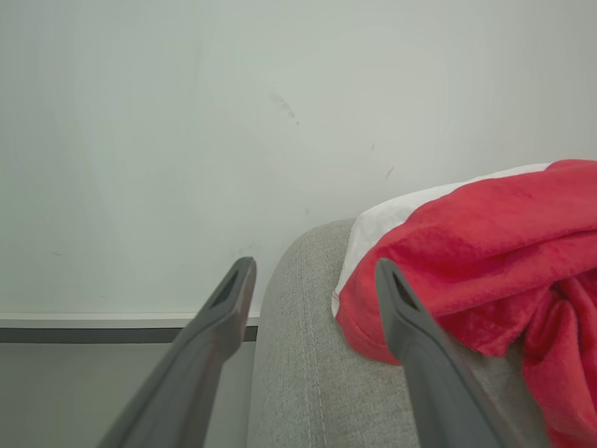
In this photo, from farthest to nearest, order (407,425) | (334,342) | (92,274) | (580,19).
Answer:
(92,274), (580,19), (334,342), (407,425)

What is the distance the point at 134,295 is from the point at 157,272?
0.209 feet

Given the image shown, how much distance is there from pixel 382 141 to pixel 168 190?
315 millimetres

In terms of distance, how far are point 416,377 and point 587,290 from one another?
12.6 cm

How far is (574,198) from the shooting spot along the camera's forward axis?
0.445 feet

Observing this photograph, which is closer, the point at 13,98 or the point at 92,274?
the point at 13,98

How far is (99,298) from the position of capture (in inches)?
20.47

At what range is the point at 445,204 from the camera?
6.28 inches

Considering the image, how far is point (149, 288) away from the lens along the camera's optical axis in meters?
0.519

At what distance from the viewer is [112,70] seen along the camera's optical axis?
38.6cm

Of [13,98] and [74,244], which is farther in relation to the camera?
[74,244]

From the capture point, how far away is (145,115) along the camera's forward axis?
16.11 inches

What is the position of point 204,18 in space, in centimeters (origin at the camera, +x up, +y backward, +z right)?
(23.5, -37.2, -10.8)

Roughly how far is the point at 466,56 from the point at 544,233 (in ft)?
1.234

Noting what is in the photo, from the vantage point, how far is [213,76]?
0.397 meters

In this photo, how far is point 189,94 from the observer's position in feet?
1.324

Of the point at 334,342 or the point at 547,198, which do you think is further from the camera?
the point at 334,342

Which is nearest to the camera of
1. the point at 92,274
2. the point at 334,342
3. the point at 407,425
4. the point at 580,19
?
the point at 407,425

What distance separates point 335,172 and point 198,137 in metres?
0.194

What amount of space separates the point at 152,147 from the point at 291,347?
1.129 feet

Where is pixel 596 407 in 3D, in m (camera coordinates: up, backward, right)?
(-0.069, -0.098, 0.112)

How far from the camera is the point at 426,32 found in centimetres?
39.1

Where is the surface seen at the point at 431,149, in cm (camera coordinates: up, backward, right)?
(11.3, -45.6, 20.0)
